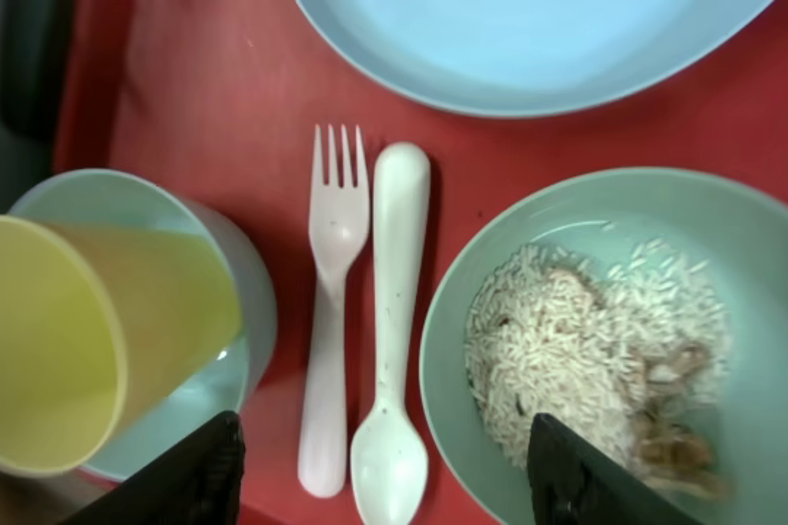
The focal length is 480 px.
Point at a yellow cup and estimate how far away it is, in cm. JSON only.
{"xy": [25, 388], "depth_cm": 15.0}
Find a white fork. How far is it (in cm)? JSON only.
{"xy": [339, 212], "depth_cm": 18.8}
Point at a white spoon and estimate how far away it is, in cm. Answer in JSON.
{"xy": [387, 446], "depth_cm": 19.3}
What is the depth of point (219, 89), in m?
0.200
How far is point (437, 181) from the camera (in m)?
0.184
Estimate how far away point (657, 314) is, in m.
0.164
